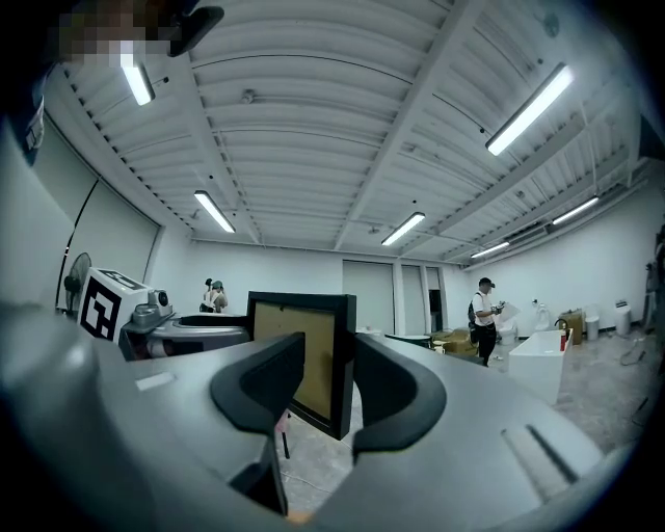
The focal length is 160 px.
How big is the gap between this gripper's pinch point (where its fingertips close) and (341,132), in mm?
1835

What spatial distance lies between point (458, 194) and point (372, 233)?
5.209 feet

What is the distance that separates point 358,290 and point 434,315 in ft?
8.54

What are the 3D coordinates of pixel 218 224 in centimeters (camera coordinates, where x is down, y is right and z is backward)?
(-84.2, -255.2, -308.0)

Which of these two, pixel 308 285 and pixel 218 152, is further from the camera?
pixel 308 285

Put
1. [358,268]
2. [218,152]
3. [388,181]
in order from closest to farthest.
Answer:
[218,152], [388,181], [358,268]

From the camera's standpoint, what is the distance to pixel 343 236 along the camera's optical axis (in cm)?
318.5

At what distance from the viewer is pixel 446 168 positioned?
62.30 inches

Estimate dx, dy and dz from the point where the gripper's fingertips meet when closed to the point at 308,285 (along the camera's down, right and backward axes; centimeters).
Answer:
(52.1, -55.4, -369.9)

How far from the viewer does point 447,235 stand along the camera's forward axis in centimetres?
321.0

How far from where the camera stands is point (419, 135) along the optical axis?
1246mm

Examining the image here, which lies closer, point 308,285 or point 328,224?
point 328,224

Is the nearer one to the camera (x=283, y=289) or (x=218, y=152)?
(x=218, y=152)

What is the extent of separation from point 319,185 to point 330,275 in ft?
7.77

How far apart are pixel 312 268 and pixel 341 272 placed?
759mm

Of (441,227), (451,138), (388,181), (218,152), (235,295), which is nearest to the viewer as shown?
(451,138)

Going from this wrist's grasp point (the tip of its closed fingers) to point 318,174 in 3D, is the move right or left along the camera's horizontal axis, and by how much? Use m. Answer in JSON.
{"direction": "left", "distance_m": 0.156}

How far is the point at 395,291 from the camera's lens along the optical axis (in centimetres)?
413.4

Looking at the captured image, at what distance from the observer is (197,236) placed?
337.6 cm

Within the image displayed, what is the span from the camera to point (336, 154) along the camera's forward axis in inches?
62.88

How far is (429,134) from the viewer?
1207mm

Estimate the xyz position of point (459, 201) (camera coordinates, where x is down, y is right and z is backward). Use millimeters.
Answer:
(-1035, 2188, -2121)

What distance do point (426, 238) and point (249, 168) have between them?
3.65 m

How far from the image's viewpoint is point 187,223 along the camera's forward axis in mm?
2948

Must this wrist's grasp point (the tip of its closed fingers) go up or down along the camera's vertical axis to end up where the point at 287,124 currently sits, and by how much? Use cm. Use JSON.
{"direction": "up", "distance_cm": 141.9}

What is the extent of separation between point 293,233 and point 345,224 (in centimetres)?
131.6

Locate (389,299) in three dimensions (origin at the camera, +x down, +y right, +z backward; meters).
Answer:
(1.043, 1.602, -4.101)
